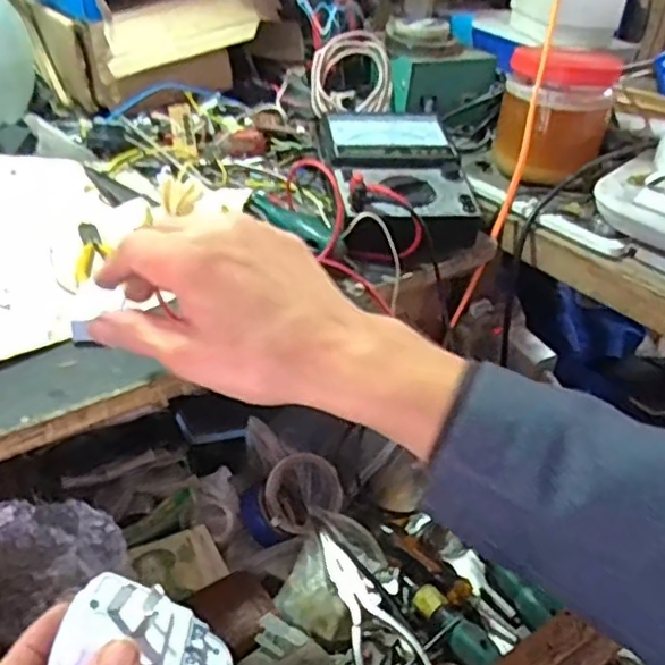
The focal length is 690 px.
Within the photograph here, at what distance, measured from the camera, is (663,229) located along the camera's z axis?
1.676 feet

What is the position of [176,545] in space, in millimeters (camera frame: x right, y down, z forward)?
(-115, 157, 510)

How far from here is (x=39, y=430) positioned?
0.38 metres

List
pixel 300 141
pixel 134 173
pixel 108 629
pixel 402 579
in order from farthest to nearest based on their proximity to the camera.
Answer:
pixel 300 141
pixel 134 173
pixel 402 579
pixel 108 629

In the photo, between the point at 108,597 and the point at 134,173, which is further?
the point at 134,173

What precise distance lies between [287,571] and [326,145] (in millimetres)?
345

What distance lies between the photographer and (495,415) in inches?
12.00

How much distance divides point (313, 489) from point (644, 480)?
0.998 ft

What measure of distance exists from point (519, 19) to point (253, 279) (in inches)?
25.78

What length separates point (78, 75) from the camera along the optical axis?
67.9cm

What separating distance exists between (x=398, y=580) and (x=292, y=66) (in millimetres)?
559

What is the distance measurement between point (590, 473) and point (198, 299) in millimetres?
188

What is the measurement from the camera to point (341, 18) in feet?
2.27

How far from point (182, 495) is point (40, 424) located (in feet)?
0.54

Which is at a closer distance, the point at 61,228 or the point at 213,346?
the point at 213,346

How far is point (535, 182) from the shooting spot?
0.62 meters

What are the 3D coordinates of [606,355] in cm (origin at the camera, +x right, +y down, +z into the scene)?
(34.9, 3.0, 88.1)

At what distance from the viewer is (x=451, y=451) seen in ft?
1.00

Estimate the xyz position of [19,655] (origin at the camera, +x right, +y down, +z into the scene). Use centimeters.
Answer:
(-14.2, 14.7, 31.5)

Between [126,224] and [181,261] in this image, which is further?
[126,224]

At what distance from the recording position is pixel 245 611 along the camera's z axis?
18.08 inches

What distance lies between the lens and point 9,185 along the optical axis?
0.57m

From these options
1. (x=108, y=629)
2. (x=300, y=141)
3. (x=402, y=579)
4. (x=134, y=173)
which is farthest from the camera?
(x=300, y=141)
